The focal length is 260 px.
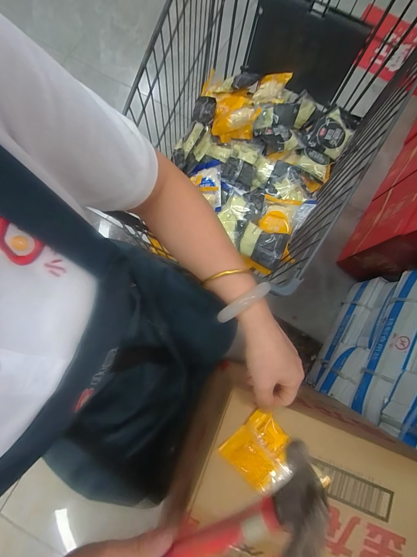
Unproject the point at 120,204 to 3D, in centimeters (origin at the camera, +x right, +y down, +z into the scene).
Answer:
(-9.2, -7.8, 27.1)

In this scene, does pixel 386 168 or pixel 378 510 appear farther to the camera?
pixel 386 168

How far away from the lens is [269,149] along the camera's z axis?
22.01 inches

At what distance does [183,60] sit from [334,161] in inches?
14.21

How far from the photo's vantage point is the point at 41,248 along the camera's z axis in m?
0.18

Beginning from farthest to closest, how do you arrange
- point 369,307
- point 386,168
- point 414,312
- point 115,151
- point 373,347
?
point 386,168, point 369,307, point 373,347, point 414,312, point 115,151

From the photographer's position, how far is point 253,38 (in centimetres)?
59.5

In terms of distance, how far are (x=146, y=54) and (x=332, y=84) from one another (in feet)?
1.53

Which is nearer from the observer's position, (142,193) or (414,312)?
(142,193)

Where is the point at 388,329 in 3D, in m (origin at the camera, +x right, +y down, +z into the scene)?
(0.482, 0.136, 0.690)

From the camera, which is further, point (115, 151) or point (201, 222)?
point (201, 222)

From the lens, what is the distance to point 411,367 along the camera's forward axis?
0.59 m

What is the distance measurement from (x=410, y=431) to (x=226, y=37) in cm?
166.5

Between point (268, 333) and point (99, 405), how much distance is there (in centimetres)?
35.2

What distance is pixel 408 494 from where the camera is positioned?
0.30 meters

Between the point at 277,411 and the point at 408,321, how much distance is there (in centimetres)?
53.0

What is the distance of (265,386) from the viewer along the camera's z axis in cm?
28.5

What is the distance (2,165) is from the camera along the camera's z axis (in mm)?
150

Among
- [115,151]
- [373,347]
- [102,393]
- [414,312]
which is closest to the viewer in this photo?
[115,151]

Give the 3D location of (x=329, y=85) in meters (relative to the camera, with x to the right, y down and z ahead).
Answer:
(0.288, -0.458, 0.602)

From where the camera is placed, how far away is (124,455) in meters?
0.48

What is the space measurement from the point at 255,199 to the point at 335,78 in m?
0.34

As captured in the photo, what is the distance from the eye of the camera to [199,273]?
0.30 meters
